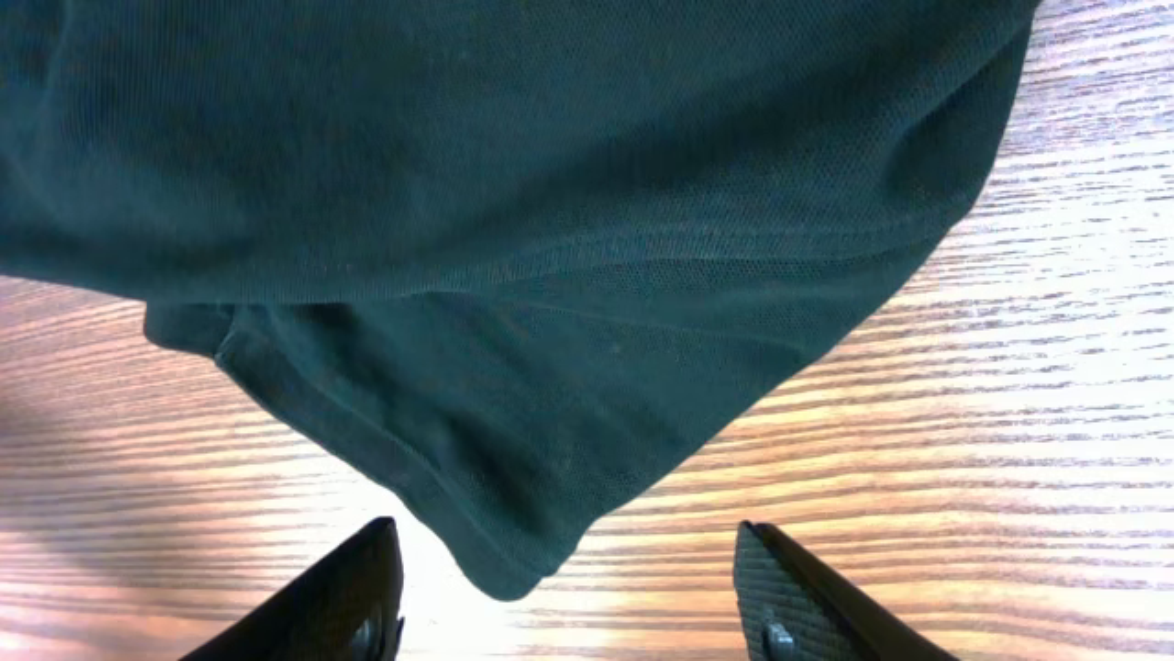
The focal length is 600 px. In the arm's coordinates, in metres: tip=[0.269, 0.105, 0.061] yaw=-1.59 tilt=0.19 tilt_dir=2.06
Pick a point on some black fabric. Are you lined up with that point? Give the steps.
Black fabric: pixel (510, 223)
Spot straight below the gripper: (626, 332)
Gap right in the image ≈ -0.028 m
Gap up in the image ≈ 0.030 m
Image right, in the arm's axes = (cos(yaw), sin(yaw)) = (cos(-1.59), sin(-1.59)) = (-0.019, -1.000)
Image up, in the arm's axes = (-sin(yaw), cos(yaw)) = (1.000, -0.019)
Move = gap right * image right + gap up * image up = -0.028 * (-0.019, -1.000) + 0.030 * (1.000, -0.019) = (0.031, 0.027) m
Target = tip + move = (0.269, 0.105) + (0.031, 0.027) = (0.300, 0.132) m
Distance to move = sqrt(0.031^2 + 0.027^2) = 0.041 m
Lined up (within 0.02 m)? 0.041 >= 0.02, so no
